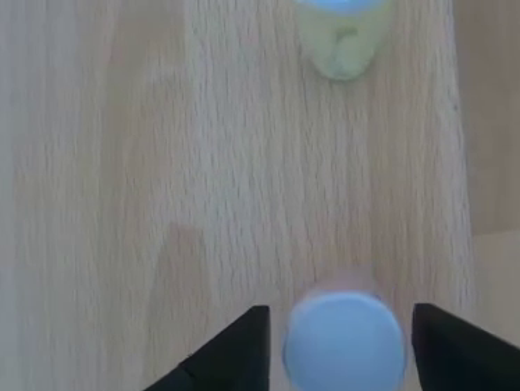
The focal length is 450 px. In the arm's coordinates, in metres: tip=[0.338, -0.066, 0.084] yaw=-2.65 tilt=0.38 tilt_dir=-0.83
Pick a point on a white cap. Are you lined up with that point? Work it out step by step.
White cap: at (345, 348)
Where the gripper would land: (346, 322)
Offset right in the picture ~ -0.001 m
Offset up in the picture ~ -0.003 m
Picture right, in the arm's axes = (cos(yaw), sin(yaw)) = (cos(-2.65), sin(-2.65)) = (-0.882, -0.472)
Picture up, in the arm's axes = (-sin(yaw), cos(yaw)) = (0.472, -0.882)
Move = offset right * picture right + offset up * picture up = -0.001 * (-0.882, -0.472) + (-0.003) * (0.472, -0.882) = (-0.001, 0.003) m
New position = tip + move = (0.338, -0.066) + (-0.001, 0.003) = (0.337, -0.063) m
Length of the move = sqrt((-0.001)**2 + 0.003**2) = 0.003 m
Lined up (within 0.02 m)? 0.003 < 0.02, so yes
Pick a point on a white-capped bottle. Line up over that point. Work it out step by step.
White-capped bottle: at (341, 25)
Where the gripper would land: (346, 322)
Offset right in the picture ~ -0.002 m
Offset up in the picture ~ 0.071 m
Picture right, in the arm's axes = (cos(yaw), sin(yaw)) = (cos(-2.65), sin(-2.65)) = (-0.882, -0.472)
Picture up, in the arm's axes = (-sin(yaw), cos(yaw)) = (0.472, -0.882)
Move = offset right * picture right + offset up * picture up = -0.002 * (-0.882, -0.472) + 0.071 * (0.472, -0.882) = (0.035, -0.062) m
New position = tip + move = (0.338, -0.066) + (0.035, -0.062) = (0.373, -0.128) m
Length of the move = sqrt(0.035**2 + (-0.062)**2) = 0.071 m
Already lined up (within 0.02 m)? 0.071 >= 0.02, so no
